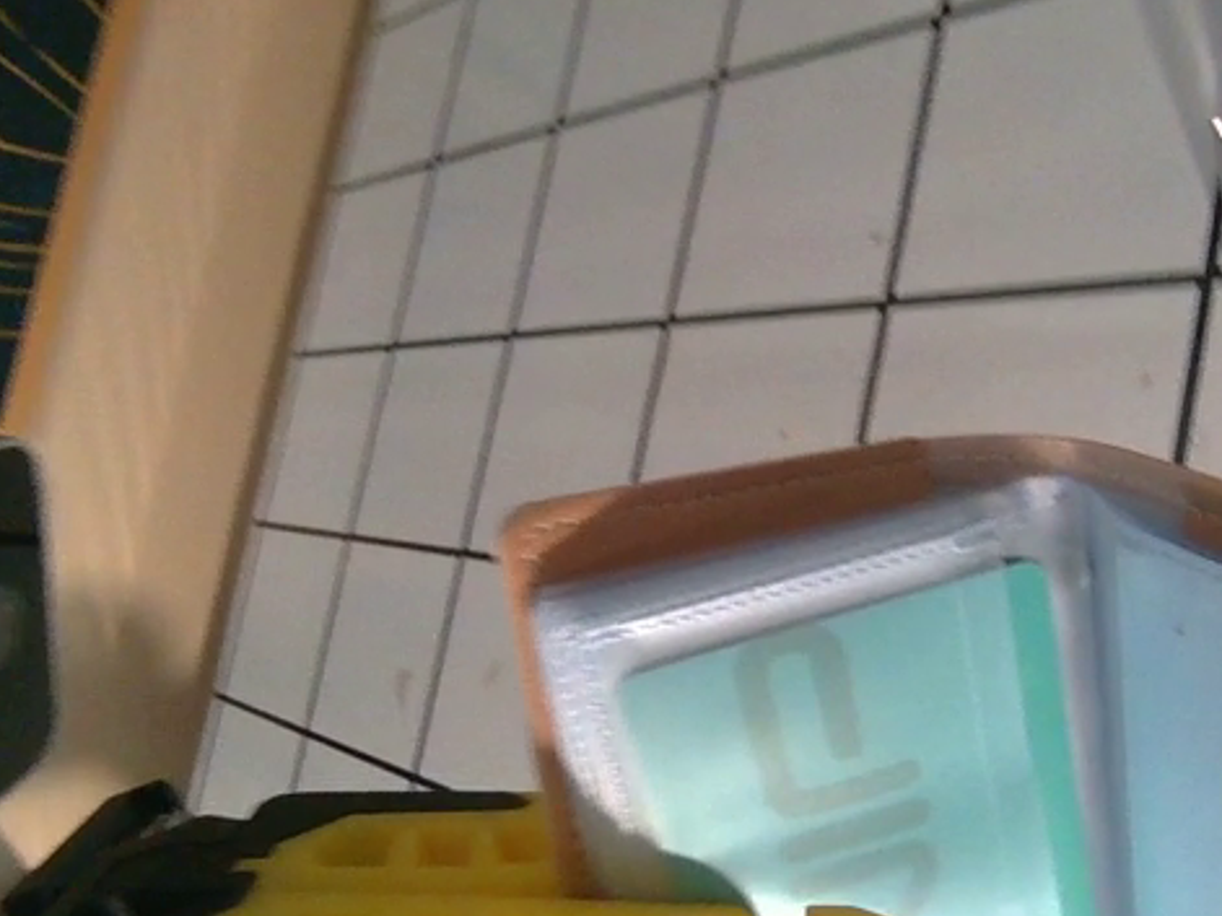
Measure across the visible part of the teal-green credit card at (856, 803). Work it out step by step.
Real size ≈ 5.2 cm
Edge pixels: (655, 832), (1074, 773)
Apparent size = √((1074 − 655)² + (832 − 773)²) = 423 px
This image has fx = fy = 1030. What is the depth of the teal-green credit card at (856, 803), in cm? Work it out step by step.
Distance = focal length × real size / apparent size = 1030 × 5.2 / 423 = 12.7 cm
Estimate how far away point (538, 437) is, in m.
0.433
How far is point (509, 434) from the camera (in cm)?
44.7
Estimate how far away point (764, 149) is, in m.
0.379
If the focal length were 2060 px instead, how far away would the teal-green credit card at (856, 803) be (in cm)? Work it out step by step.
Distance = focal length × real size / apparent size = 2060 × 5.2 / 423 = 25.3 cm
